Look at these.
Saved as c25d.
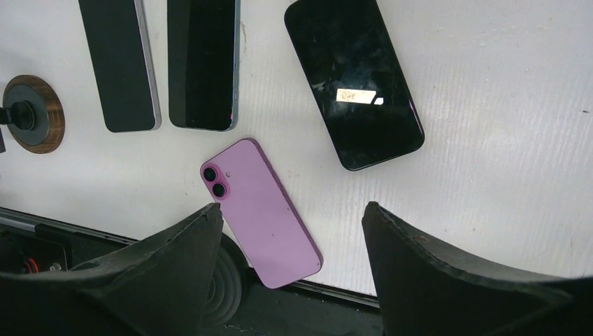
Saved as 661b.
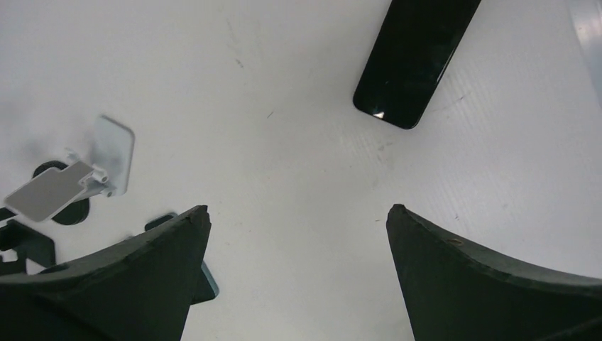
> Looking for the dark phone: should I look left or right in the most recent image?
Right.
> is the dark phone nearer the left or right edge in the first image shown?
Left.
